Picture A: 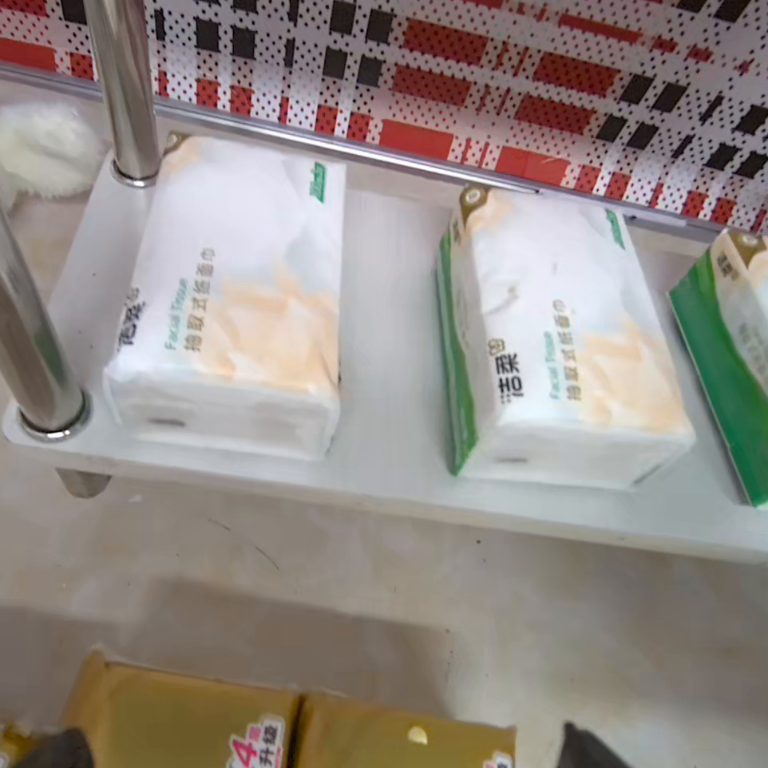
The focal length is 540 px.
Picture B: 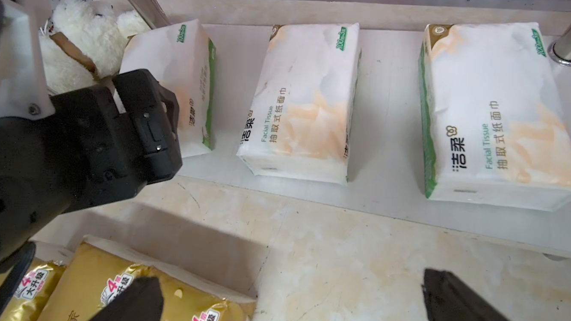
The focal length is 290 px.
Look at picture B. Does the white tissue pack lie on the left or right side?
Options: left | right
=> right
